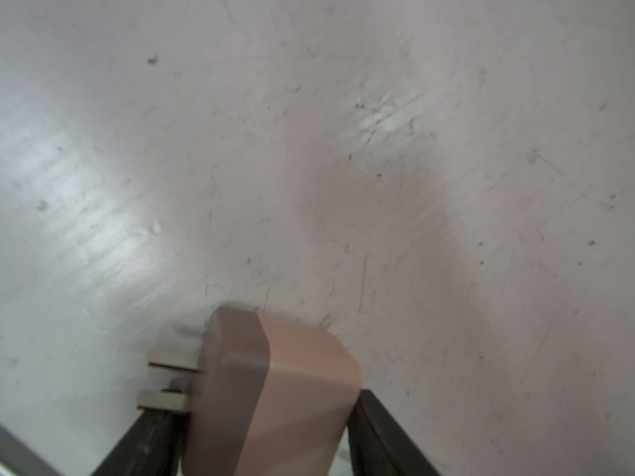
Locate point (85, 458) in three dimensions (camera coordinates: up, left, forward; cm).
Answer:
(-6.9, 7.8, 8.4)

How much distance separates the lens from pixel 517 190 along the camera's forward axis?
12.9 cm

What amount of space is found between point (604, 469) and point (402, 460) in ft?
0.704

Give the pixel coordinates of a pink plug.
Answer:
(273, 395)

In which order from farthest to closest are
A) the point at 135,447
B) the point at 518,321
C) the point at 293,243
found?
the point at 518,321, the point at 293,243, the point at 135,447

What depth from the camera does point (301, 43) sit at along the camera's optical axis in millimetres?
87

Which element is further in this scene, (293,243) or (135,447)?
(293,243)

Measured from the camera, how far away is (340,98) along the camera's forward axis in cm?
9.5

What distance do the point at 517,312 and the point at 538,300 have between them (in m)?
0.011

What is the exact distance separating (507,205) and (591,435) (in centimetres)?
14.9

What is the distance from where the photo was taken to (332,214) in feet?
0.332

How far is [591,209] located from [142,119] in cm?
18.3

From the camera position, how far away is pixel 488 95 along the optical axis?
0.378ft

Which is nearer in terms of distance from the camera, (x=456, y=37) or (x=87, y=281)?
(x=87, y=281)

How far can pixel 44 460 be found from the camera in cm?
7.9

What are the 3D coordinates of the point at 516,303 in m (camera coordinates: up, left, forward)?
(-0.027, -0.085, 0.142)

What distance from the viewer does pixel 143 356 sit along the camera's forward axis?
85mm

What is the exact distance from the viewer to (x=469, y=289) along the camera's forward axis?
0.130 metres
